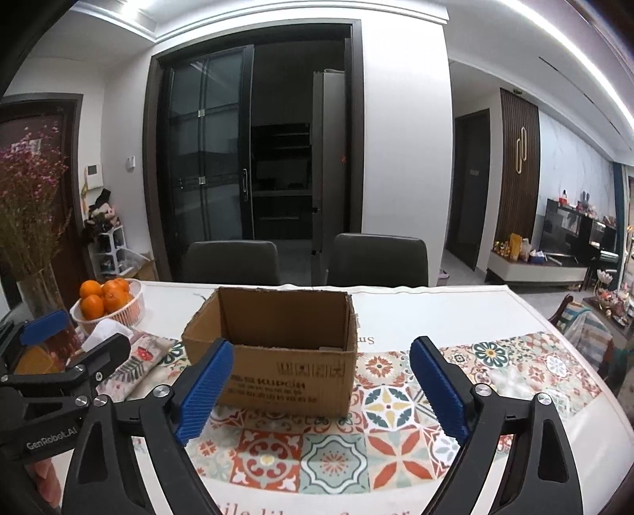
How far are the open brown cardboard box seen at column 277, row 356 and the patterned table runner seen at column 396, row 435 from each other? Roughly 0.22 meters
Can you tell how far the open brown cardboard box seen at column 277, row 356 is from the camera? Roughly 0.28 meters
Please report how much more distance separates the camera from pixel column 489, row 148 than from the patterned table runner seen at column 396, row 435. Roughly 1.80 meters
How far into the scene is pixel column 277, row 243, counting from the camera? Roughly 3.45 meters
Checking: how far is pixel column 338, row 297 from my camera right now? Roughly 0.40 meters
